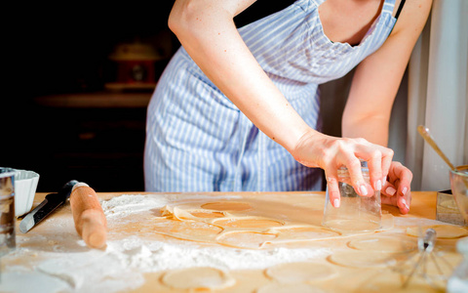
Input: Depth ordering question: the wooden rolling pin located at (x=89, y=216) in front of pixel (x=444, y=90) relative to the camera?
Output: Yes.
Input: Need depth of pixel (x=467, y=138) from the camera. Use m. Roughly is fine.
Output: 1.34 metres or so.
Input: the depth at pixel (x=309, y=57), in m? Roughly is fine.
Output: I'd estimate 1.31 metres.
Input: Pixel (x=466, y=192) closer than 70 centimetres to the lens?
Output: No.
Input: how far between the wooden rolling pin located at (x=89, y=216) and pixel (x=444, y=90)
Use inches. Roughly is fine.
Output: The distance is about 29 inches.
